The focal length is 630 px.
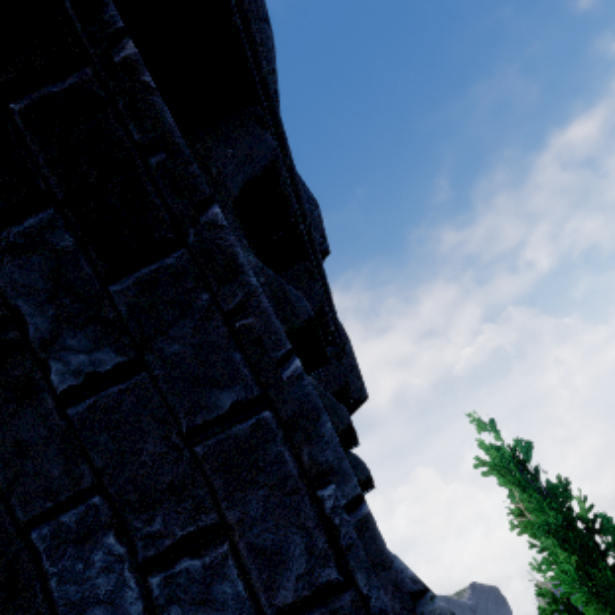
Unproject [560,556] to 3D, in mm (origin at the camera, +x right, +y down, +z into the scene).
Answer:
(2875, 2871, 7048)

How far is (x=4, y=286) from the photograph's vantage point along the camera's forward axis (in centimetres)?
113

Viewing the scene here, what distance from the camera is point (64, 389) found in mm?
1143

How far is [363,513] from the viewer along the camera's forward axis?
110 centimetres

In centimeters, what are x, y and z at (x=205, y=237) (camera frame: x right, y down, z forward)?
(-19, -12, 117)

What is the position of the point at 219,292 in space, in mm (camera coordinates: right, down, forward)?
(-165, -23, 1168)

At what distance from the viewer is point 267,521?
3.61ft

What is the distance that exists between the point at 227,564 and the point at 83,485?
30cm

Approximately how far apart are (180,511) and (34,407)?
33 centimetres

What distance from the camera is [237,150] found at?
2082 millimetres

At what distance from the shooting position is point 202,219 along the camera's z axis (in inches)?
46.4

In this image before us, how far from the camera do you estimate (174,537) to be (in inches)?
43.6

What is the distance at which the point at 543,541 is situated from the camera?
7.37m

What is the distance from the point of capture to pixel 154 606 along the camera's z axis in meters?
1.07

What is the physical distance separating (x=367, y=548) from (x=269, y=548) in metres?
0.17
